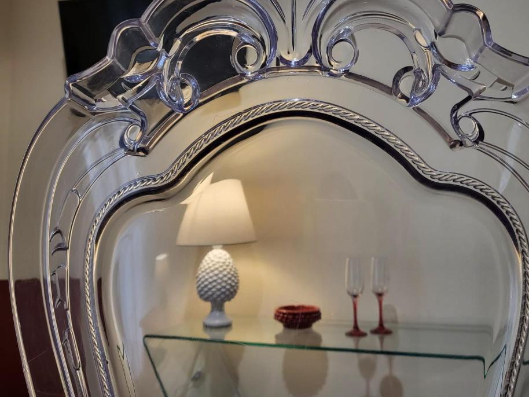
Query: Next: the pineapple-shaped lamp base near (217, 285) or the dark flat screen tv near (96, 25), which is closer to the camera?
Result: pineapple-shaped lamp base
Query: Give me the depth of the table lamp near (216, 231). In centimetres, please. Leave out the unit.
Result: 231.9
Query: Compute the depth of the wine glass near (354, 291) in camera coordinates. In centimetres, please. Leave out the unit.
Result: 224.6
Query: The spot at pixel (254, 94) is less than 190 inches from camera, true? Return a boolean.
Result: true
